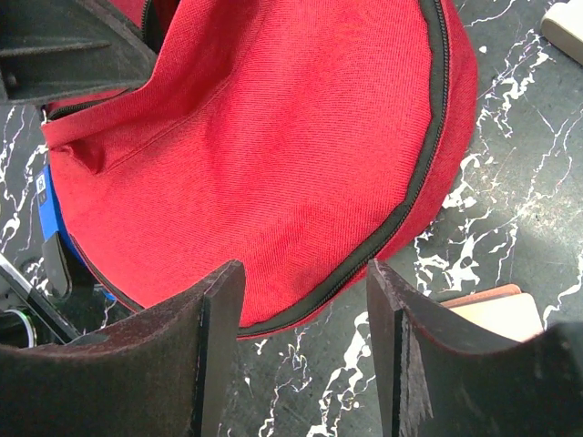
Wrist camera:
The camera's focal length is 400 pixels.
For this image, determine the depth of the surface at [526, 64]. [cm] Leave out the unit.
24.5

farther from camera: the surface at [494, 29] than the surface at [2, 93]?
Yes

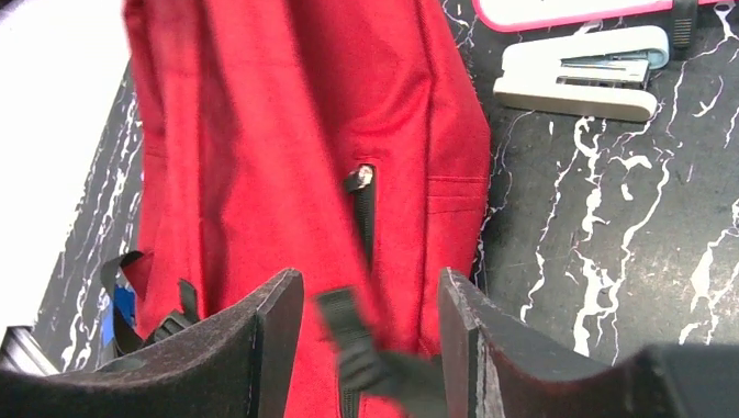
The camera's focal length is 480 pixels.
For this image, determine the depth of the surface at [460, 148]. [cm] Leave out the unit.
27.1

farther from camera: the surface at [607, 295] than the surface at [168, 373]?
Yes

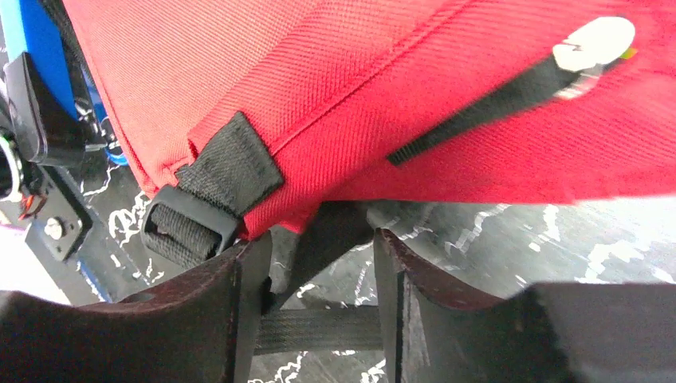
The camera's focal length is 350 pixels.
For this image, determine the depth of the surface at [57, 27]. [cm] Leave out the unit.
21.4

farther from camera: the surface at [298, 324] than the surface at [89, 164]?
No

